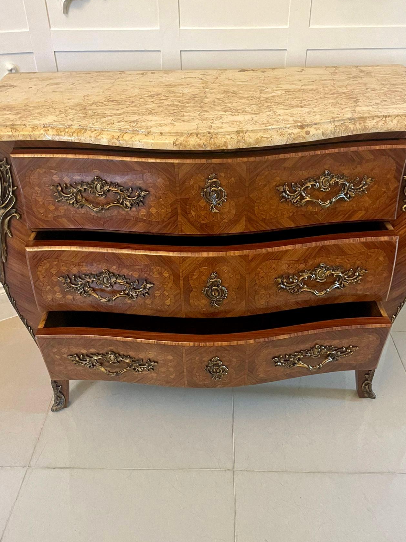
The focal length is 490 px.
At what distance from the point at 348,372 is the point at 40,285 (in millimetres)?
1131

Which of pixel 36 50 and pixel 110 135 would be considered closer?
pixel 110 135

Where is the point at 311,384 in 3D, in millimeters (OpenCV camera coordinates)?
(385, 402, 1742)

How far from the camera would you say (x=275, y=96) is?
1290mm

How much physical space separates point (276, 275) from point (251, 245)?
0.38 feet

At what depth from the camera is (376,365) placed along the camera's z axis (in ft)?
5.10

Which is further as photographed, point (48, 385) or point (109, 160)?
point (48, 385)

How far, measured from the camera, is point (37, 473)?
4.85 feet

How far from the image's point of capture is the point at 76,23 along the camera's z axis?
1.54 m

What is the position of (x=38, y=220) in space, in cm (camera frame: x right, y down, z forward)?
(-43, -13, 128)

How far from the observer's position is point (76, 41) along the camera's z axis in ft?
5.14

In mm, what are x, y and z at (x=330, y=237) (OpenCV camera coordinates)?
(342, -89, 1315)

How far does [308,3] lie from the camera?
151 centimetres

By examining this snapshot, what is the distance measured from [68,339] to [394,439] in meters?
1.06

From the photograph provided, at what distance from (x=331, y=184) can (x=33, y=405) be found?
1218mm

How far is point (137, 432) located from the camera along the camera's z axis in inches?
62.7

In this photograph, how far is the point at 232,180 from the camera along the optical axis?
3.89 feet

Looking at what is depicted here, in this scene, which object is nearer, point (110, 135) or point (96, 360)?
point (110, 135)

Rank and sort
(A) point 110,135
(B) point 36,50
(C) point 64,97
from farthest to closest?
(B) point 36,50 > (C) point 64,97 > (A) point 110,135

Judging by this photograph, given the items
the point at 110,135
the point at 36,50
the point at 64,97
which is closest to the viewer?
the point at 110,135

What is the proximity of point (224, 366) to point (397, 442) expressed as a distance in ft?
2.00

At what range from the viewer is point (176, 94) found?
52.3 inches

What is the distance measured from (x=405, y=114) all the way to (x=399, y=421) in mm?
981
